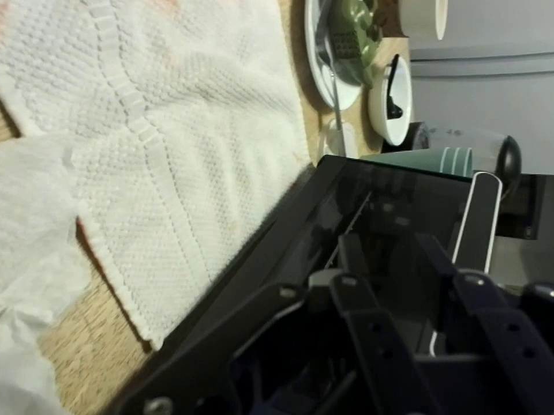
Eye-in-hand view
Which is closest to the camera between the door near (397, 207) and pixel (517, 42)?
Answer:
The door near (397, 207) is closer.
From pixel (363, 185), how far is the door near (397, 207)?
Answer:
It comes to 5 cm.
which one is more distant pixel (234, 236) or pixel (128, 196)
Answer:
I'd go with pixel (234, 236).
